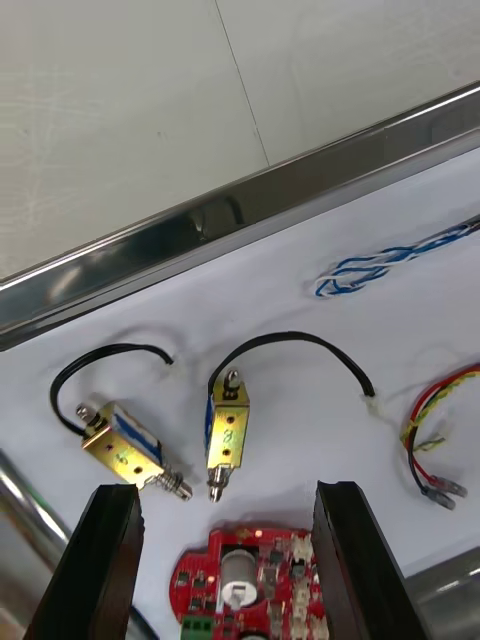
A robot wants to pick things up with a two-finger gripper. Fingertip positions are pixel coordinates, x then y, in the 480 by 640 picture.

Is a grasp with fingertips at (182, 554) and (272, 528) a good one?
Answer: No

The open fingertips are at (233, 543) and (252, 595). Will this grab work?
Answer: Yes

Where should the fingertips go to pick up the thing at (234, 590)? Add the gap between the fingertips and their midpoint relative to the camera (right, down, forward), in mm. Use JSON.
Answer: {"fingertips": [[193, 586], [277, 560]], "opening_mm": 38, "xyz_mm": [2, 116, 171]}

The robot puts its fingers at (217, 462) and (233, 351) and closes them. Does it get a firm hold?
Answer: No

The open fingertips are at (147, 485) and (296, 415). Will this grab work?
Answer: No

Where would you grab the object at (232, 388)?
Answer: [[186, 436], [254, 435]]

